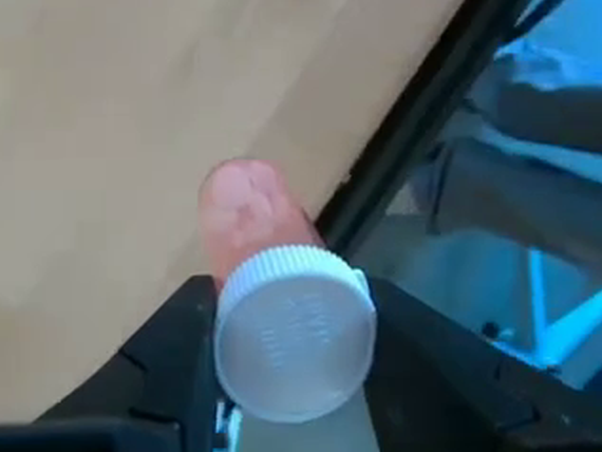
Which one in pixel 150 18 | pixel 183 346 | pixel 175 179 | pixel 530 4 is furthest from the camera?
pixel 530 4

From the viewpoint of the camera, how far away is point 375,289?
3.95 inches

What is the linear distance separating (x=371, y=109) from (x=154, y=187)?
11.0 cm

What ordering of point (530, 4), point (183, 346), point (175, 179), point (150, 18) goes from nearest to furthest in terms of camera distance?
point (183, 346)
point (150, 18)
point (175, 179)
point (530, 4)

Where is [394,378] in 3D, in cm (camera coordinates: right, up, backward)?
(1.2, -2.0, -8.5)

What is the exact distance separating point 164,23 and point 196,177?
2.72 inches

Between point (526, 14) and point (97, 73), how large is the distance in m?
0.202

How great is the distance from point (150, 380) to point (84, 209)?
0.694ft

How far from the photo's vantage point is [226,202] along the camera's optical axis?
0.466 ft

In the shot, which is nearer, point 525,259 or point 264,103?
point 264,103

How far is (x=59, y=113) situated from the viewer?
243mm

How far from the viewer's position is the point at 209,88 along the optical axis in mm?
264

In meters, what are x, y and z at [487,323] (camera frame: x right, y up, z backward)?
(0.419, -0.221, -1.462)

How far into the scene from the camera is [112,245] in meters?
0.273

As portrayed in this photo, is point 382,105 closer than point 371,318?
No

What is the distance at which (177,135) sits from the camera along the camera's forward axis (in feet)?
0.874

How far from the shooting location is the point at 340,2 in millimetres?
273

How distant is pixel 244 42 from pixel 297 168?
0.065 m

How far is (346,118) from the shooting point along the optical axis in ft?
0.970

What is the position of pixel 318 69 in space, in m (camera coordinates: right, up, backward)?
(0.007, 0.071, -0.280)

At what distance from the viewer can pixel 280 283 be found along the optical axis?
92 millimetres

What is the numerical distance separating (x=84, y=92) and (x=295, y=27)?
9.5 cm

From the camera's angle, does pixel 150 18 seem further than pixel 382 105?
No
